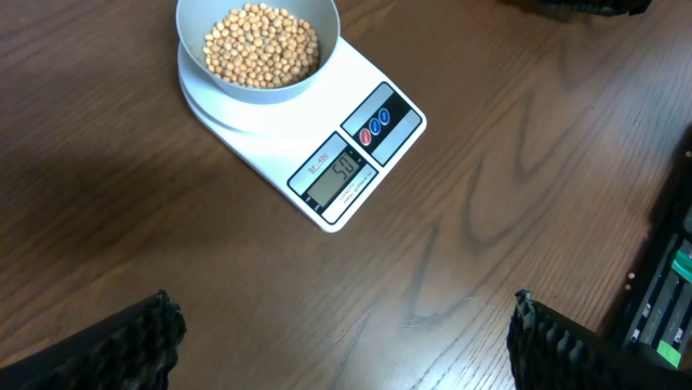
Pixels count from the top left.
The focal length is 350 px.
### aim check on the white scale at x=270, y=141, tolerance 0.03 metres
Answer yes or no.
No.

### aim check on the white bowl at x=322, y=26, tolerance 0.04 metres
Answer yes or no.
No.

### What lateral offset separates the beans from the gripper's fingertips?
My estimate is 0.073 metres to the left.

